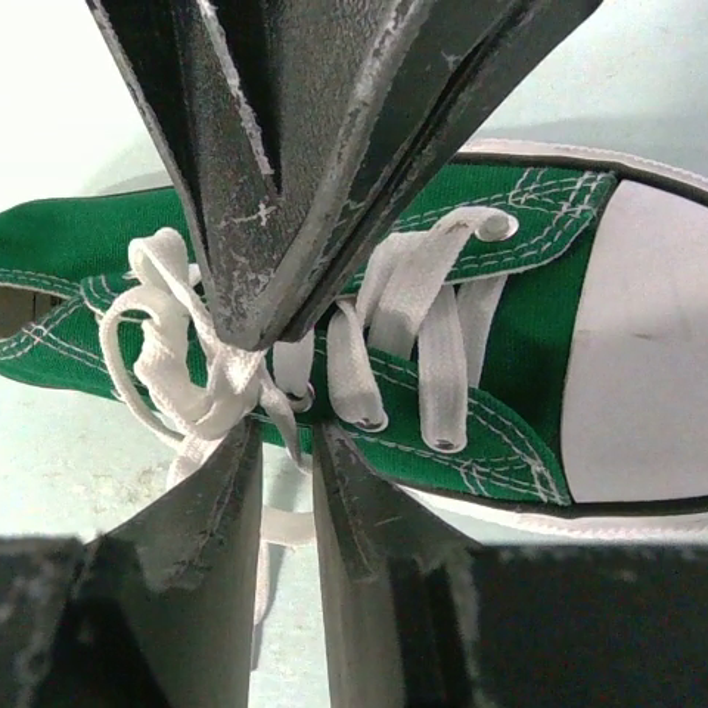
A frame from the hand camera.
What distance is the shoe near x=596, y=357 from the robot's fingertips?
69 mm in a straight line.
